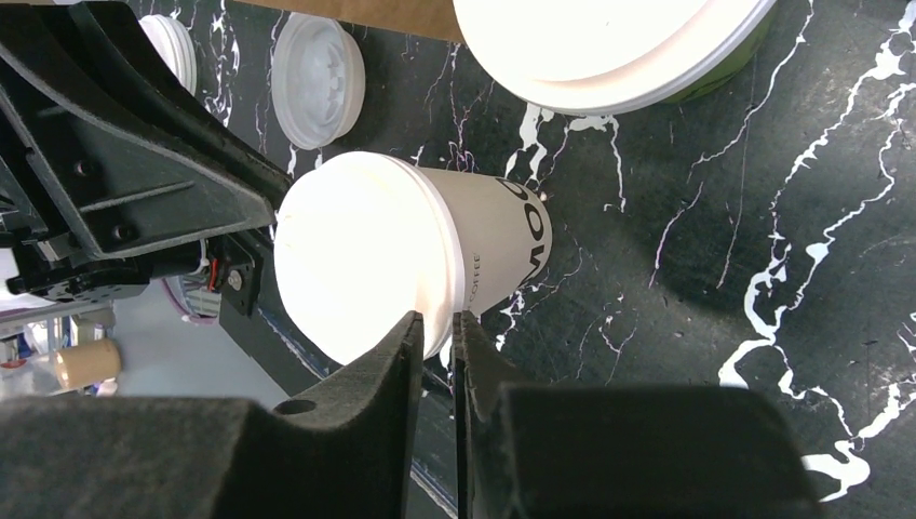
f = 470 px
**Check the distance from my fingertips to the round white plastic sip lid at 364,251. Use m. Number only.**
0.039

